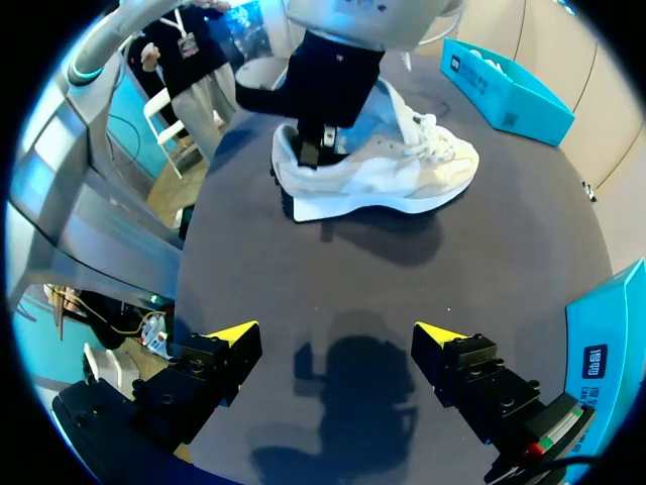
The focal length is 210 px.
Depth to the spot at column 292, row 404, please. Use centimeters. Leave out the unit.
20.1
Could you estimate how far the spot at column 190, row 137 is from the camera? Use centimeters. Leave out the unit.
177.4
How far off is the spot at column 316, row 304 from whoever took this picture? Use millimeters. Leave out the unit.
245
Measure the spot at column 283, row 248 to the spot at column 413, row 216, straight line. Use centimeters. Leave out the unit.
18.1
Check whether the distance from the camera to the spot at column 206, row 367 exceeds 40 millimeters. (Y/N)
Y
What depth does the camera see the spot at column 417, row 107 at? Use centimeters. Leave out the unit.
37.2
